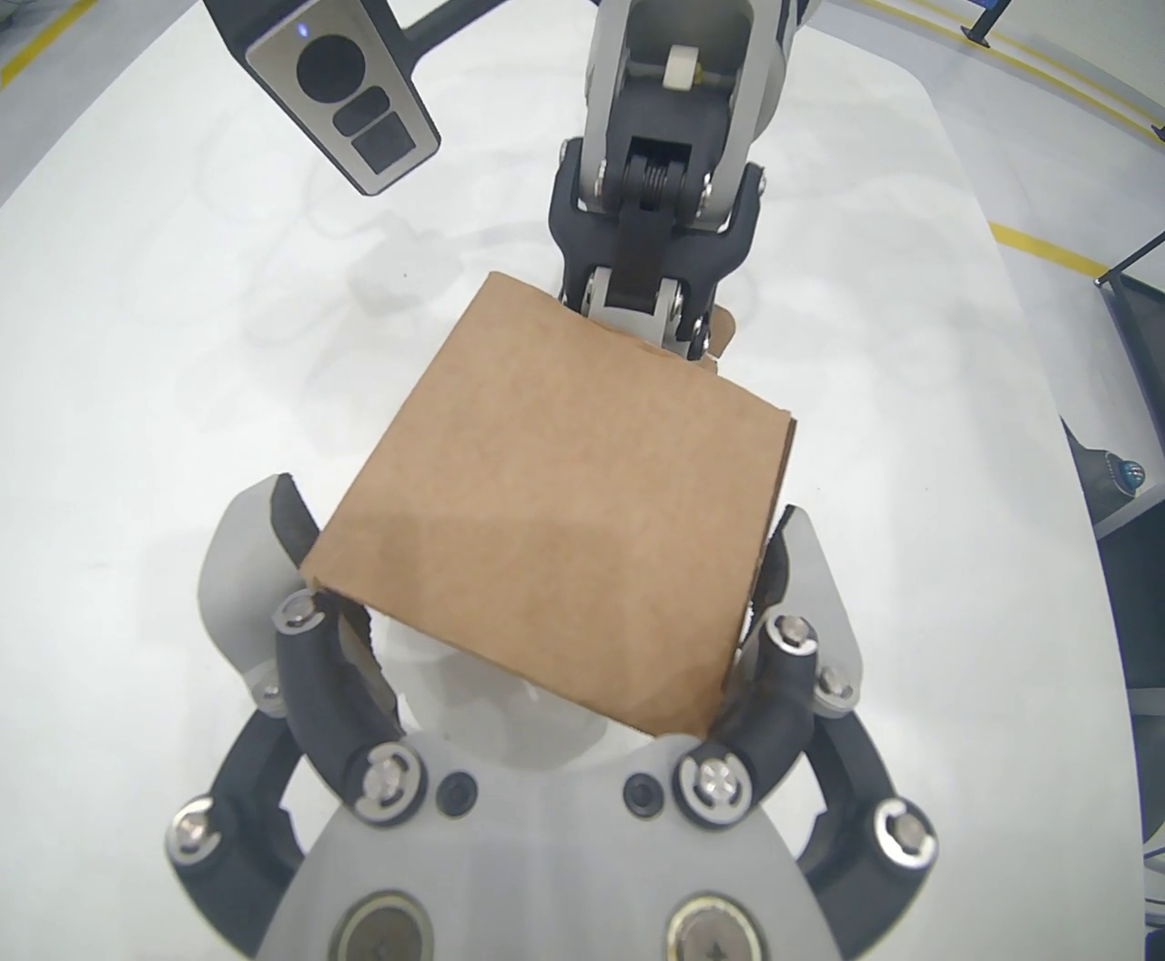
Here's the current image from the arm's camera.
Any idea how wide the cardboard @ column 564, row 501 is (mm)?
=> About 86 mm across.
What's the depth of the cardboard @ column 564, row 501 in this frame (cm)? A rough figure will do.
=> The camera is 9 cm from the cardboard @ column 564, row 501.
